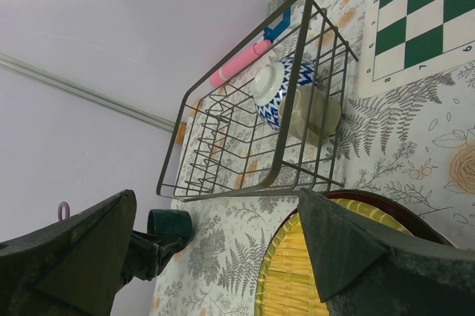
Relative to the gripper, the yellow woven-look plate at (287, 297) is on the right.
Only counting the approach direction, the blue patterned bowl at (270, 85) is forward of the fingertip plane by 26.2 centimetres.
The green-and-white chessboard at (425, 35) sits 31.1 centimetres from the gripper's fingertips.
To reach the blue patterned bowl, the hand has to go right.
